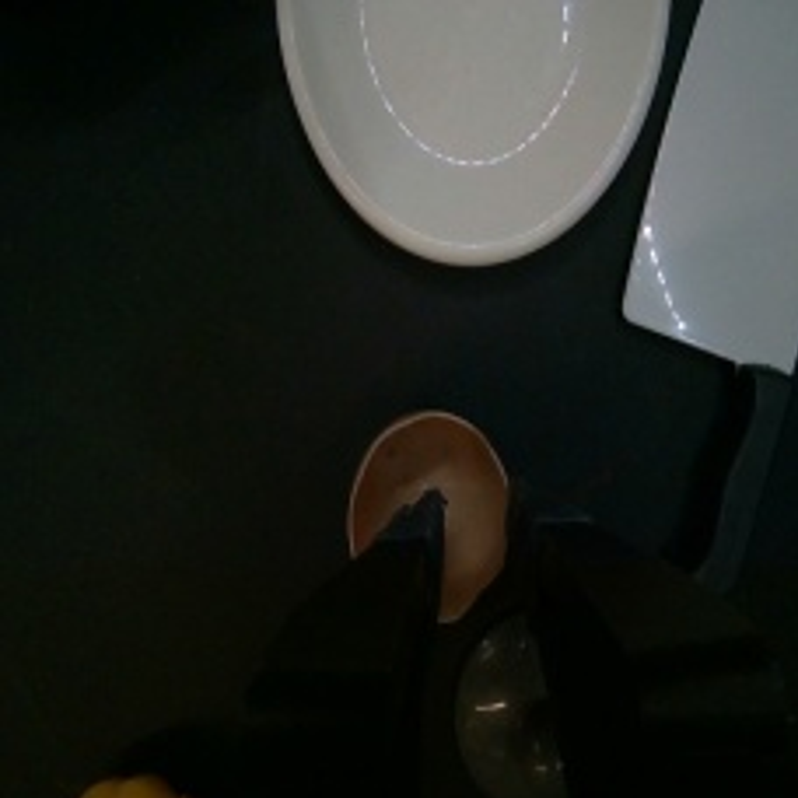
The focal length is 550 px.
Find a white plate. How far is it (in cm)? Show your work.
Location: (477, 127)
Edges: (309, 133), (635, 133)
Apparent size = 635 - 309 = 326 px
Actual size ≈ 8.9 cm
Depth = focal length · actual size / apparent size = 550 · 8.9 / 326 = 15.0 cm
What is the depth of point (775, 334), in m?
0.161
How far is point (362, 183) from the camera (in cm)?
15.2
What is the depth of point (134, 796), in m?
0.170
